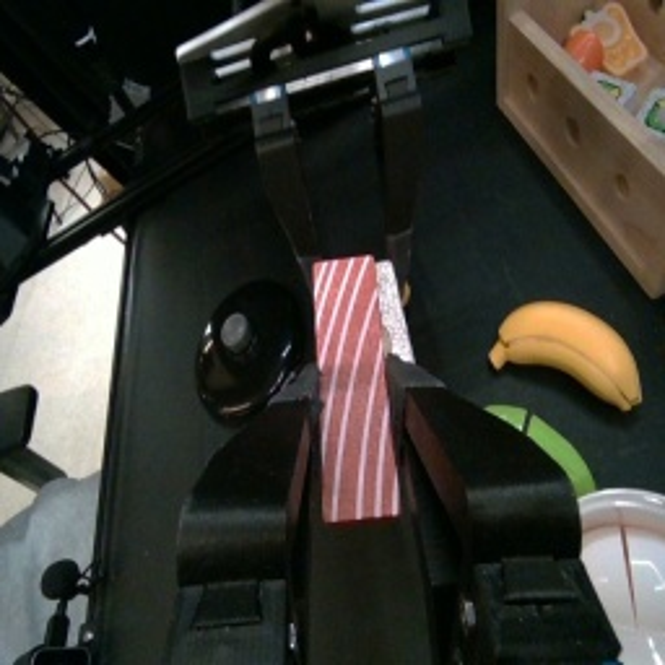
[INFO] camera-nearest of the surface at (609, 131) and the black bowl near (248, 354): surface at (609, 131)
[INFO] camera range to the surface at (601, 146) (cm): 28.1
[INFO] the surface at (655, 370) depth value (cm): 26.0
